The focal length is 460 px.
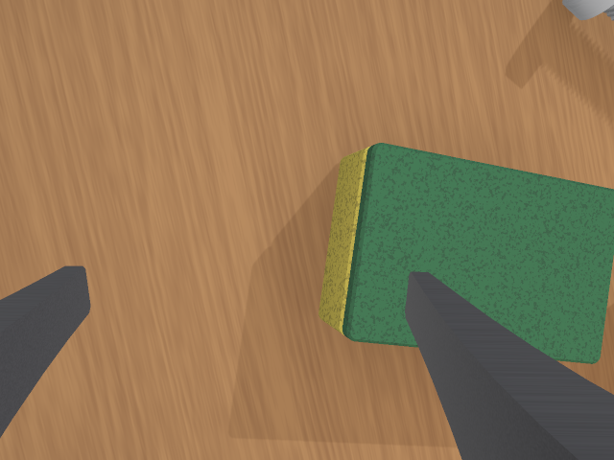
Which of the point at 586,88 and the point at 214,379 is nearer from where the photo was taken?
the point at 214,379

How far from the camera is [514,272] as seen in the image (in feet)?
0.527

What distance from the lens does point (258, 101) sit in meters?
0.170

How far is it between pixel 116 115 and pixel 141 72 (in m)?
0.018

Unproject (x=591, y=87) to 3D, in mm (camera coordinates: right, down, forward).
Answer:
(126, -63, 209)

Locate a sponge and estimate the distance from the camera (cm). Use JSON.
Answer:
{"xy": [470, 244], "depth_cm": 15.6}

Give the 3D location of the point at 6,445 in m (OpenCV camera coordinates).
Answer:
(-0.101, 0.072, 0.149)

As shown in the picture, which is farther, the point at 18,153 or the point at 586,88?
the point at 586,88

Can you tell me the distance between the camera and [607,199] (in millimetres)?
171

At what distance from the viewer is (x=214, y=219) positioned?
166 mm

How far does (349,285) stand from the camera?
14.9 cm

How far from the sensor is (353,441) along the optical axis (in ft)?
0.597

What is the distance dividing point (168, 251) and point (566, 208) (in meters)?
0.142

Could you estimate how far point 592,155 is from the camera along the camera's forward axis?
0.689ft

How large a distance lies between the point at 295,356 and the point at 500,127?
12.7 centimetres

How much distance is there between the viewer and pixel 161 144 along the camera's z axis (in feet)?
0.527

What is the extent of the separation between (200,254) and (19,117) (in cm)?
7.5
